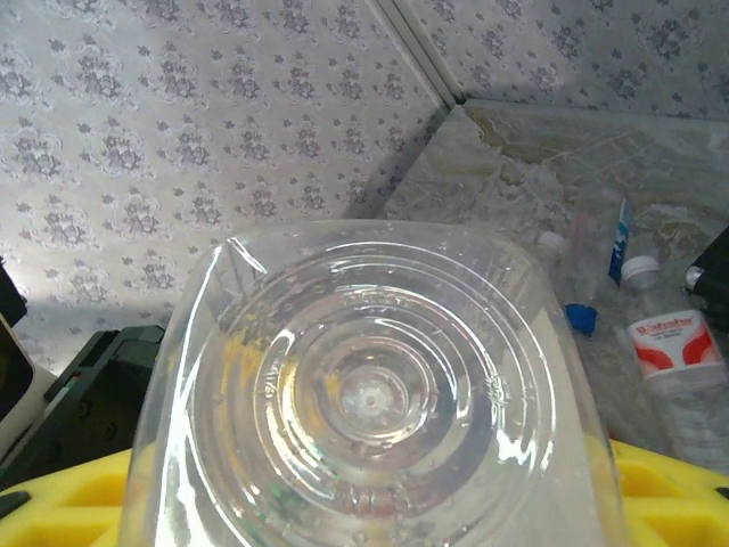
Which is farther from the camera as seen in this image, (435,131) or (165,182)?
(435,131)

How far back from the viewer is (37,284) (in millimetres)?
548

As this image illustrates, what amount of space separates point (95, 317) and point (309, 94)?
439 mm

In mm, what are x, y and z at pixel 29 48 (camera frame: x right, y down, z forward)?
(-358, -240, 469)

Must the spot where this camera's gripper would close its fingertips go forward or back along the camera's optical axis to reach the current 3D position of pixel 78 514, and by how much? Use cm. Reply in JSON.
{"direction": "back", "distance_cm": 3.5}

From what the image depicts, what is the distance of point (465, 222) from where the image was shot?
634 mm

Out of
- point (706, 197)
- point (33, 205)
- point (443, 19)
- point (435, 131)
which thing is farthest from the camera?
point (435, 131)

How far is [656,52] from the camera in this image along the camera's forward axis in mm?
477

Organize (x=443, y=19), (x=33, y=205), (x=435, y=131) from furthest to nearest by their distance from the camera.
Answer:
1. (x=435, y=131)
2. (x=443, y=19)
3. (x=33, y=205)

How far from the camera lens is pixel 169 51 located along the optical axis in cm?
54.2

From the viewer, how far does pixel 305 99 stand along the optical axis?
664 mm

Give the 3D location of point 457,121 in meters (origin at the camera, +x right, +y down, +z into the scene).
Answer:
(0.154, -0.258, 0.751)

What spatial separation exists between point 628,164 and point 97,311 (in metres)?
0.706

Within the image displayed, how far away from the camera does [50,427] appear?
5.74 inches

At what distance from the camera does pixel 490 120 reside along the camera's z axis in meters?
0.704

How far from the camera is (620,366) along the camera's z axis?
43.1 centimetres

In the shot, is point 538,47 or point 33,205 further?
point 538,47

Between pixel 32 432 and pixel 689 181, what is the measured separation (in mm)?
584

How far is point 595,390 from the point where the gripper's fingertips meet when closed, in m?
0.417

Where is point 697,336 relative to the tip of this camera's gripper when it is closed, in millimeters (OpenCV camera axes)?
(265, 15, 260)

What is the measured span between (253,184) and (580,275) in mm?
462

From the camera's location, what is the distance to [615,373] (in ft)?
1.413

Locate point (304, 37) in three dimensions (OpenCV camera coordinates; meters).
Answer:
(-0.087, -0.337, 0.629)

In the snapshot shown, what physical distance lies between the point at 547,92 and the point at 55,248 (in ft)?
2.287

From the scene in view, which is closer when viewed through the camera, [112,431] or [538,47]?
[112,431]

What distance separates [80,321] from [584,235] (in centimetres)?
65.4

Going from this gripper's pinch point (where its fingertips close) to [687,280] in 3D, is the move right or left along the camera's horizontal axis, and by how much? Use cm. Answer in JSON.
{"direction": "right", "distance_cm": 27.5}
